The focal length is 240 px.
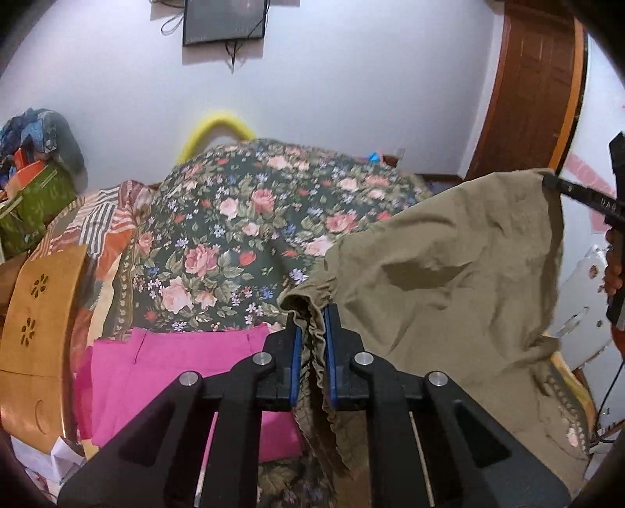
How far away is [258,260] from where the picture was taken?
1.238 ft

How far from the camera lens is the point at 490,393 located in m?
0.135

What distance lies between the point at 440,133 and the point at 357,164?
1.613 metres

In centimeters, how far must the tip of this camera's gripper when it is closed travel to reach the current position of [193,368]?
19.2

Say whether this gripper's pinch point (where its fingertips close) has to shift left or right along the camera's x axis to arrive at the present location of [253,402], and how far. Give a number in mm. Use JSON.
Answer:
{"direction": "left", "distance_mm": 17}

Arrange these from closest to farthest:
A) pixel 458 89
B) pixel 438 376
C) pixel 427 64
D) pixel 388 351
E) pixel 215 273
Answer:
pixel 438 376
pixel 388 351
pixel 215 273
pixel 427 64
pixel 458 89

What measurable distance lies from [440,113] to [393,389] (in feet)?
6.814

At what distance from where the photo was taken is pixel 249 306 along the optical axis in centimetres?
31.8

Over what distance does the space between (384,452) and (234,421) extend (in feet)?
0.127

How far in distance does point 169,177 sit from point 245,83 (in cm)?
79.6

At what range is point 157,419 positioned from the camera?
45 mm

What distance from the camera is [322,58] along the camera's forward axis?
1.008 metres

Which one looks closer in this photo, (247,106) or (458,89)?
(247,106)

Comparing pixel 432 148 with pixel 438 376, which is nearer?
pixel 438 376

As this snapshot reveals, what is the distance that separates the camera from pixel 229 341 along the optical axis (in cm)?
25.6

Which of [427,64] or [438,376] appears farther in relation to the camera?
[427,64]

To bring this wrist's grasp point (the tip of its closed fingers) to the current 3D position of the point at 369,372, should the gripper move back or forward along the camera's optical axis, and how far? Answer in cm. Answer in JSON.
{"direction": "back", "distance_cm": 6.2}

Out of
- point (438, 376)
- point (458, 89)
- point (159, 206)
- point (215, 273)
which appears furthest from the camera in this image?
point (458, 89)

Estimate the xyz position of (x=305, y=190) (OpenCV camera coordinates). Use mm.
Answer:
(-17, -128, 490)

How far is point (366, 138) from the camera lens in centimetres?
148.4

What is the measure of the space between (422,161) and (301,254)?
188.6 centimetres

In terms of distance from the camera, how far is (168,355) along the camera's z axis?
0.755 feet

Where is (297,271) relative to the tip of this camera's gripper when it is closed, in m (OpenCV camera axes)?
(-0.021, -0.010, 0.180)

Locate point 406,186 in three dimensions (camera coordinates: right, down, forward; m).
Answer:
(0.215, -0.152, 0.511)

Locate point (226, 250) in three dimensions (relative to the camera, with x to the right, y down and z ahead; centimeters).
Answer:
(-14.3, -0.2, 38.0)

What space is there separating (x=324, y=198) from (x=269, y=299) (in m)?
0.246

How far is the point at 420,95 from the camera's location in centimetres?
133.5
